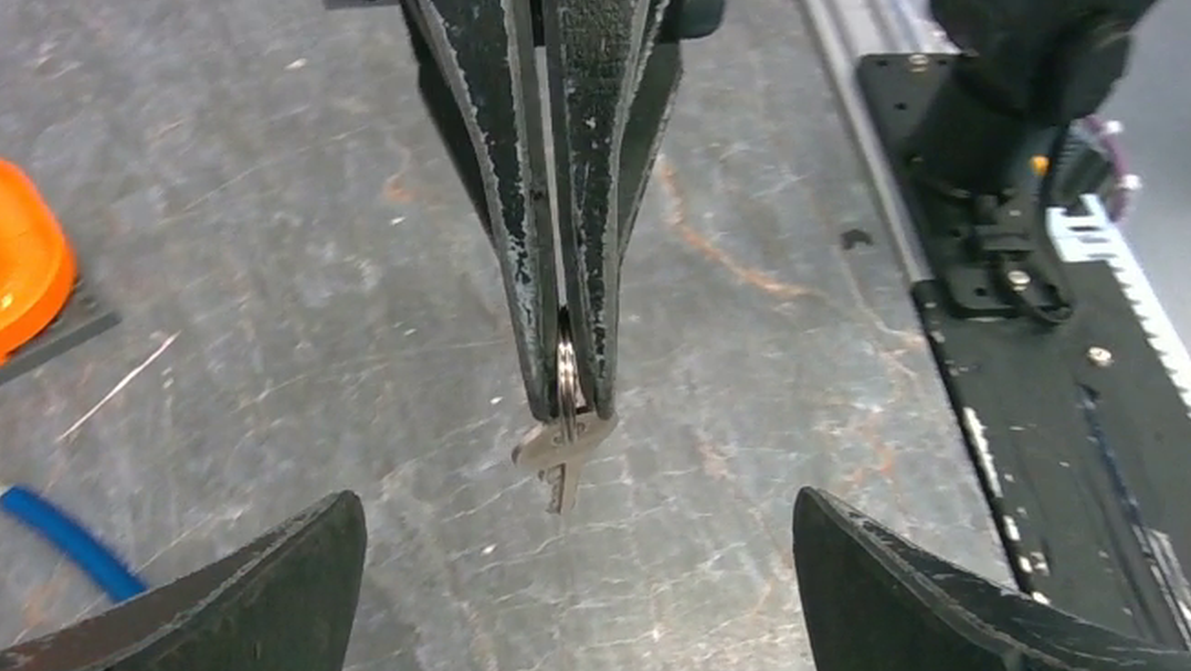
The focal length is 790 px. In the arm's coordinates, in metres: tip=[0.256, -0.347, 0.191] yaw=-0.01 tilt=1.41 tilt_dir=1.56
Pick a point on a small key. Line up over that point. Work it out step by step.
Small key: pixel (548, 454)
Where the gripper would land: (575, 510)
Offset right in the image ≈ -0.004 m
Offset up in the image ≈ 0.004 m
Image right, in the arm's axes = (cos(yaw), sin(yaw)) = (cos(-0.01), sin(-0.01)) = (1.000, -0.010)
Image up, in the arm's axes = (-sin(yaw), cos(yaw)) = (0.010, 1.000)
Move = offset right × image right + offset up × image up = -0.004 × (1.000, -0.010) + 0.004 × (0.010, 1.000) = (-0.004, 0.004) m
Target = tip + move = (0.256, -0.347) + (-0.004, 0.004) = (0.252, -0.343) m
Length of the move = √((-0.004)² + 0.004²) = 0.006 m
Already lined up (within 0.02 m)? 0.006 < 0.02, so yes
